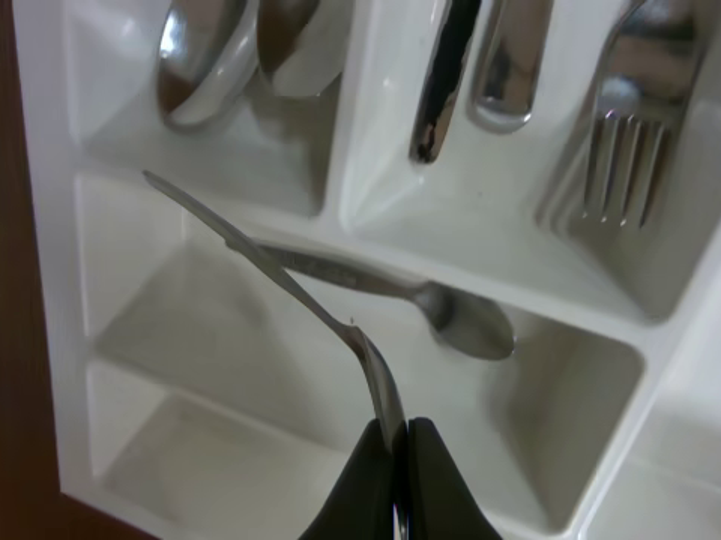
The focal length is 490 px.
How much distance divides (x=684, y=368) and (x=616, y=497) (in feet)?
0.179

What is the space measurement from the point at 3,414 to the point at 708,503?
0.415 metres

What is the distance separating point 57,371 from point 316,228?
0.148 meters

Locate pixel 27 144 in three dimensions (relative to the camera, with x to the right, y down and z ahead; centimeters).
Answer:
(-11.7, -4.4, 18.2)

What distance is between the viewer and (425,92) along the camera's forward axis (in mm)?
163

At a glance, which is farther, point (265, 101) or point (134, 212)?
point (134, 212)

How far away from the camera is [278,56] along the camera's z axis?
168mm

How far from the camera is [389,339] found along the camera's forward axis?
0.209m

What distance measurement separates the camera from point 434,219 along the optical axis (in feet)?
0.545

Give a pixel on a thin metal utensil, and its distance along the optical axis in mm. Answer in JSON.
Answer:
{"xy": [274, 273], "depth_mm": 212}

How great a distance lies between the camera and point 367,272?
20.2 cm

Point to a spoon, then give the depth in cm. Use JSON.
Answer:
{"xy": [449, 317], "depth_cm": 18.7}

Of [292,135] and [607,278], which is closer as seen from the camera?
[607,278]

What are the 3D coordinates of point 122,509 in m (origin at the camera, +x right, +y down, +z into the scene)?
(-0.114, 0.115, 0.244)

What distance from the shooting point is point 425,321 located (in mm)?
199

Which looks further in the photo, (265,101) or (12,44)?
(12,44)

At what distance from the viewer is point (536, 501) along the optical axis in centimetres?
16.6

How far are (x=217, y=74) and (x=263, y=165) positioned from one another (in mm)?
36

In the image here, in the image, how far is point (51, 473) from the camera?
14.00 inches
